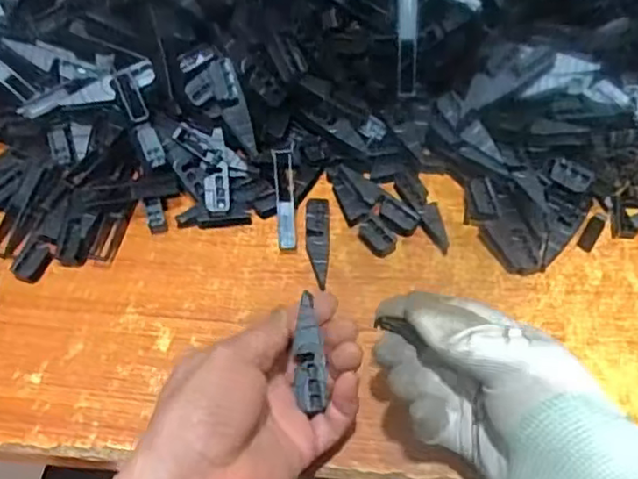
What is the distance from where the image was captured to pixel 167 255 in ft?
1.435

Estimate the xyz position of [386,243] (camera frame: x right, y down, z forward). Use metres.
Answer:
(0.045, 0.003, 0.433)

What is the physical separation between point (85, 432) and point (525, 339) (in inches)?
9.82

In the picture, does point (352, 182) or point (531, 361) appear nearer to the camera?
point (531, 361)

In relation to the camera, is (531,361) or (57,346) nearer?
(531,361)

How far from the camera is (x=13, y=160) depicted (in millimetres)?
469

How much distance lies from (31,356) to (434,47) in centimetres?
33.3

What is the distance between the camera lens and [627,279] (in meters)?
0.430

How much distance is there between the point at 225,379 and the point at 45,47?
0.980 ft

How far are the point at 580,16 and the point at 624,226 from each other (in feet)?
0.517

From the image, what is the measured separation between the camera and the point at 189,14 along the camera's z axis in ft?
1.361

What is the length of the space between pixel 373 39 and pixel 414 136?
0.074 meters

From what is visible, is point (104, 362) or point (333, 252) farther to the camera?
point (333, 252)

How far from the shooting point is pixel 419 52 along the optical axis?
1.475ft

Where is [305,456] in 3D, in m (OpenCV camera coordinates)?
(-0.007, 0.108, 0.324)

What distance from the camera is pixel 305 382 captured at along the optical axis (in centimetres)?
35.2

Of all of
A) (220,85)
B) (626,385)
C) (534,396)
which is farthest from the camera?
(220,85)

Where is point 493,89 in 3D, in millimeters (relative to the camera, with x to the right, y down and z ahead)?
(119, -102, 441)

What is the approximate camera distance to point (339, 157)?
0.460m

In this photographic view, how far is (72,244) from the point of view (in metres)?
0.429

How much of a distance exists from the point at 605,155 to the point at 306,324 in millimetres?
249

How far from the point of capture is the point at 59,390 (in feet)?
1.264

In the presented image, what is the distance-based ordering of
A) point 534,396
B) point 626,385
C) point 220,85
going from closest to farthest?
point 534,396 → point 626,385 → point 220,85
